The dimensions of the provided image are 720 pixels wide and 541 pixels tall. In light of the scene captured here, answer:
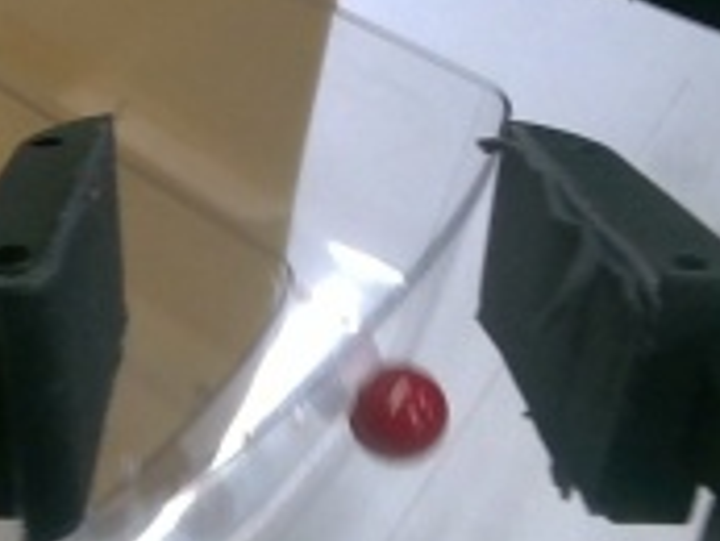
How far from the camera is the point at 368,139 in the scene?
214 millimetres

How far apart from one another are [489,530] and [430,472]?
0.027 metres

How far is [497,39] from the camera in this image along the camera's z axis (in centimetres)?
50.5

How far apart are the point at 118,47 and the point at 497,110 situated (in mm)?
109

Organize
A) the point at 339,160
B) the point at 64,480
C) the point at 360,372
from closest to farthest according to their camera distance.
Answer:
the point at 64,480 < the point at 360,372 < the point at 339,160

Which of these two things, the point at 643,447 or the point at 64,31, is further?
the point at 64,31

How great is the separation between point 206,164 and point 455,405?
0.142 metres

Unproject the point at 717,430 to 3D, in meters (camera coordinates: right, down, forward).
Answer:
(0.033, 0.015, 0.088)

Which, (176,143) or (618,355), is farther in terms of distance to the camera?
(176,143)

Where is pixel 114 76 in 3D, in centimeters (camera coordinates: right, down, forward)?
(-6.9, -5.4, 24.7)

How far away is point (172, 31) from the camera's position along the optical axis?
8.86 inches

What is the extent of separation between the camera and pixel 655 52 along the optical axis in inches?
20.57

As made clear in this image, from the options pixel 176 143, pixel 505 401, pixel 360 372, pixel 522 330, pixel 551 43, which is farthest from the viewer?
pixel 551 43

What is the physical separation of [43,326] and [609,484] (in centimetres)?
5.8

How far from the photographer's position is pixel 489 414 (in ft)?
1.096

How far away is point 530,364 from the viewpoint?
110 mm

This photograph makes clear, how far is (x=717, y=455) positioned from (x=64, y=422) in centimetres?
6.1

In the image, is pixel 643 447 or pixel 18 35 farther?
pixel 18 35

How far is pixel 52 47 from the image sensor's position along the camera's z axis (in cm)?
25.5

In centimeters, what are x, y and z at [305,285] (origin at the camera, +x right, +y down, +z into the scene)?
(-1.5, 0.4, 24.5)

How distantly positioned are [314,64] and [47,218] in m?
0.127

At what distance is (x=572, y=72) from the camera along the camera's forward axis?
49.5cm

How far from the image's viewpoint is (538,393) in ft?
0.352
